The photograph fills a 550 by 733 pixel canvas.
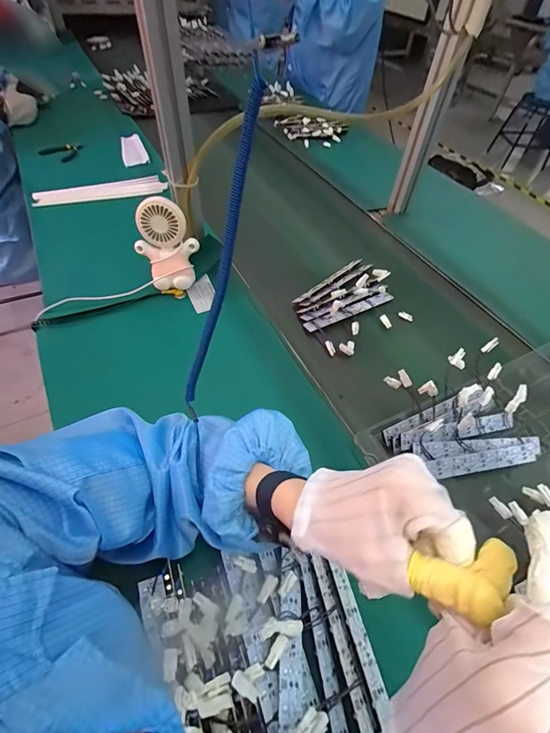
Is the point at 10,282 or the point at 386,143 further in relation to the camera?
the point at 10,282

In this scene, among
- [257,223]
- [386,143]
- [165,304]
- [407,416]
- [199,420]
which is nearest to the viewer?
[199,420]

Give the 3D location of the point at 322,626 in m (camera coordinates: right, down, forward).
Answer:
(0.048, 0.260, 0.356)

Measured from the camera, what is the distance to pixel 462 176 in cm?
136.6

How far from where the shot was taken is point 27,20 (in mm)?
1371

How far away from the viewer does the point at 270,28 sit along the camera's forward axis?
5.265 feet

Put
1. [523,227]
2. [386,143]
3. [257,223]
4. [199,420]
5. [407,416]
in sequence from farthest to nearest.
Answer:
1. [386,143]
2. [523,227]
3. [257,223]
4. [407,416]
5. [199,420]

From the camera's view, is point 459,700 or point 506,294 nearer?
point 459,700

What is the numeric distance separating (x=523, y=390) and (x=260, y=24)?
1.901 meters

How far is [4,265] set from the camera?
1334mm

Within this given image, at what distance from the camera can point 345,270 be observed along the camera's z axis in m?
0.732

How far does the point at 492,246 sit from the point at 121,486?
887 millimetres

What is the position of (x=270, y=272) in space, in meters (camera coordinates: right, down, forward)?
(-0.008, -0.181, 0.689)

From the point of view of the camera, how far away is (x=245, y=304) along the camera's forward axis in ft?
2.407

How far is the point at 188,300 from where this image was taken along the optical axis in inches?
26.81

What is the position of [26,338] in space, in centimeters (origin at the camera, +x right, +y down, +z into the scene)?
(-111.7, -12.5, 160.3)

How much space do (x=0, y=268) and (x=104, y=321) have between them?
104.3 cm

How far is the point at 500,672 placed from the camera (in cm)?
13.7

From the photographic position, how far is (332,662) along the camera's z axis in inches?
13.64

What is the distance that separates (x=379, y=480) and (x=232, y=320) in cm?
59.1

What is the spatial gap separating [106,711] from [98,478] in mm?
151

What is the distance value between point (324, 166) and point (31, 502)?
1.236 m

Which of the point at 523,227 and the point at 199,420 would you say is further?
the point at 523,227
